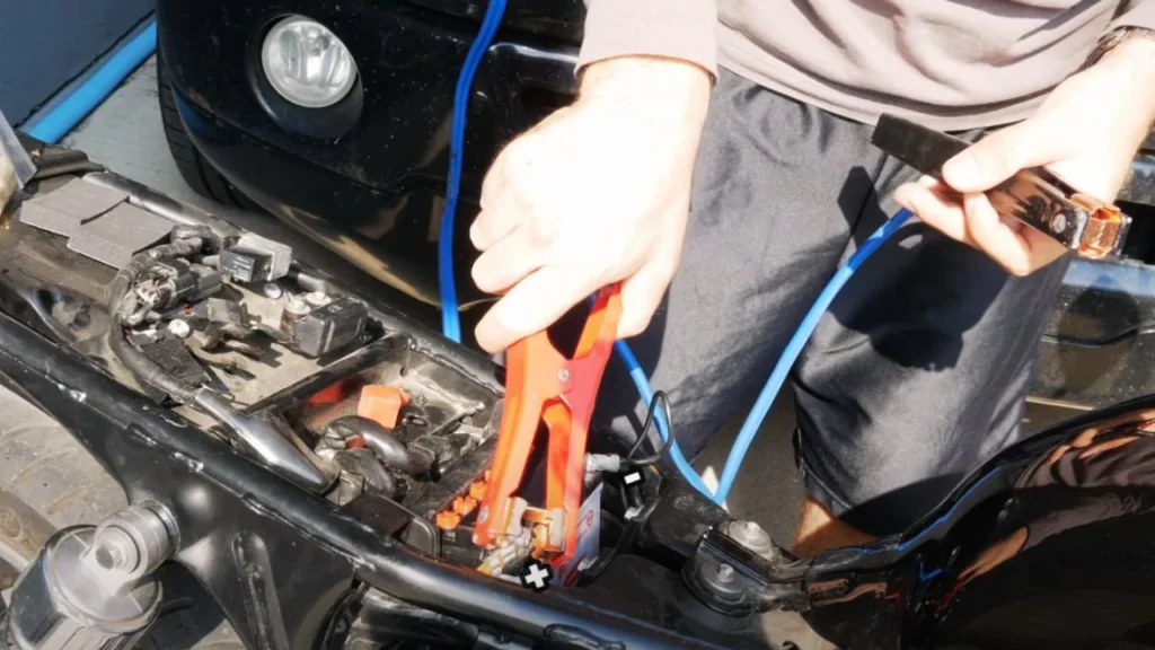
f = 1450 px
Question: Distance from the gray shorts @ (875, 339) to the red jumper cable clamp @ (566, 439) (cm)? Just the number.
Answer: 29.3

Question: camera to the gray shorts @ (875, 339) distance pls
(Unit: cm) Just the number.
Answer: 96.4

